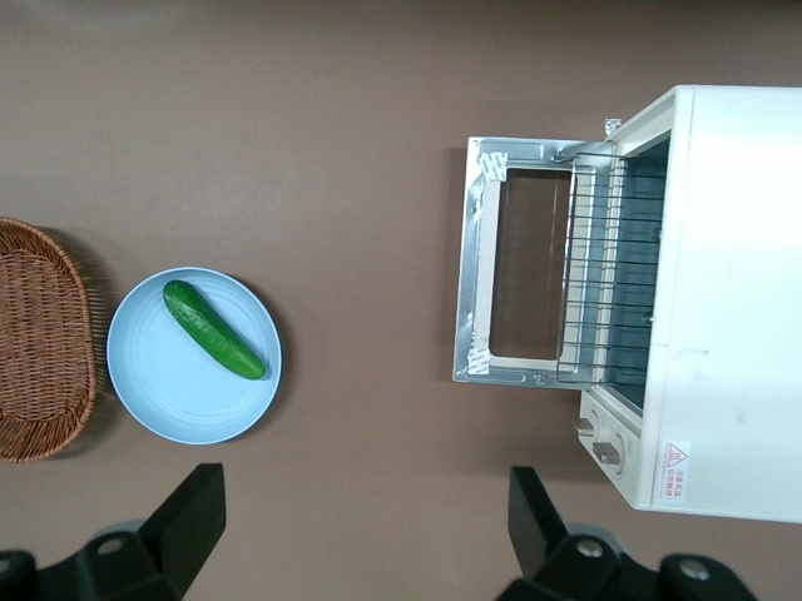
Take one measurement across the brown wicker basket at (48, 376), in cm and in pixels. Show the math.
Real size ≈ 28.3 cm
Edges: (48, 237), (48, 456)
Apparent size = 456 - 237 = 219 px
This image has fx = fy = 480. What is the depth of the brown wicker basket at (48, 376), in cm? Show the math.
Distance = focal length * real size / apparent size = 480 * 28.3 / 219 = 62.0 cm
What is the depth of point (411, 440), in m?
0.631
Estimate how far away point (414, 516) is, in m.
0.639
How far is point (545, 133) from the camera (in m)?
0.591
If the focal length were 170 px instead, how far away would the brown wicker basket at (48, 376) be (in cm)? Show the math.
Distance = focal length * real size / apparent size = 170 * 28.3 / 219 = 22.0 cm
